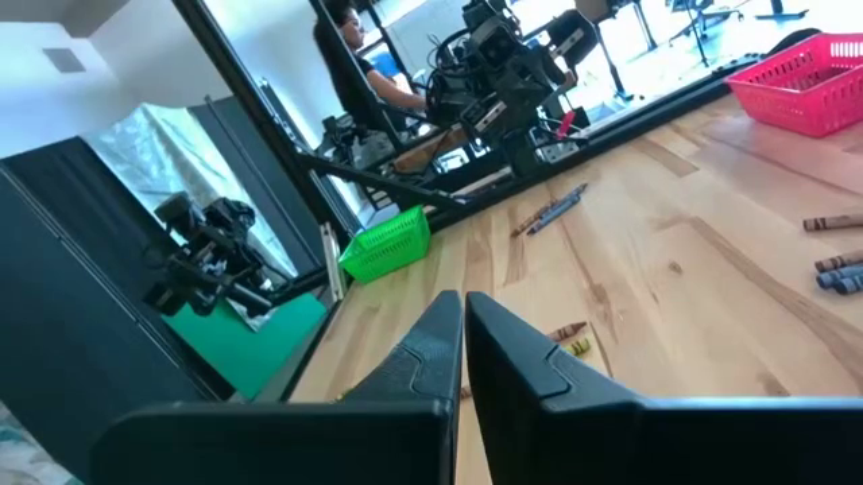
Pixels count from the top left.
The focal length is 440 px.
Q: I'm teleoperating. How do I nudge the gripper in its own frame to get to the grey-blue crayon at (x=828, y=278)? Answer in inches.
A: 9.7 in to the right; 2.6 in down; 6.4 in forward
